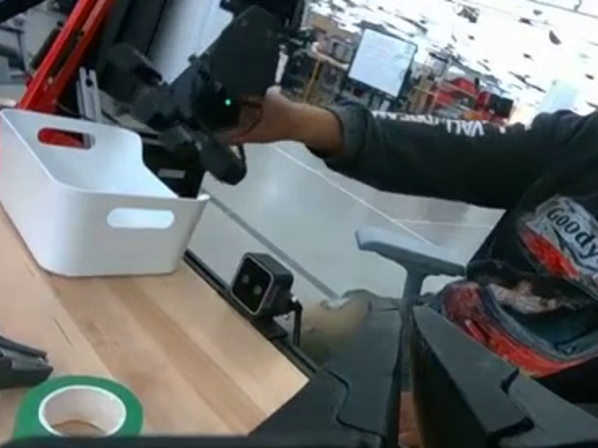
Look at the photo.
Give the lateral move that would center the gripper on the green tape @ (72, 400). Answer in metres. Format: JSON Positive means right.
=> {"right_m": -0.172}
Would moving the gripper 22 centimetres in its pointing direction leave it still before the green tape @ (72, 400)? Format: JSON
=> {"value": false}
